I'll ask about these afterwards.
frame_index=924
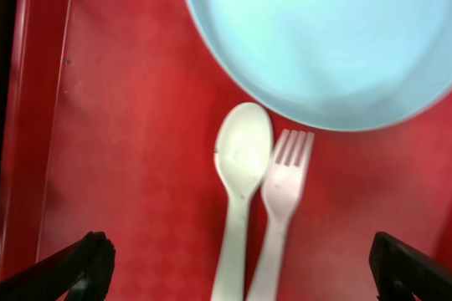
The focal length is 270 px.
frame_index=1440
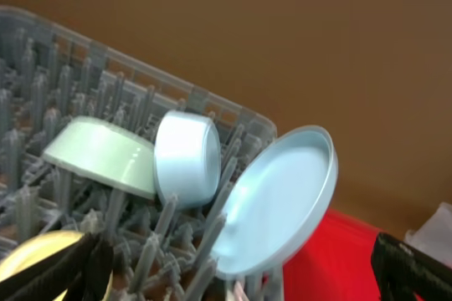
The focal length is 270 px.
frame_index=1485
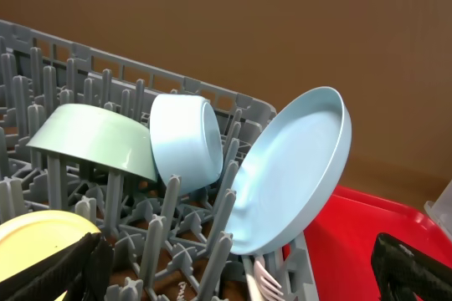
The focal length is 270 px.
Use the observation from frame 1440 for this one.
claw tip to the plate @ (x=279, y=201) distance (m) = 0.223
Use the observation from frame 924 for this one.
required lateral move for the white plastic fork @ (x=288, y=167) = right
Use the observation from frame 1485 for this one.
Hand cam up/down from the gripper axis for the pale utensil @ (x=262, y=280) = down
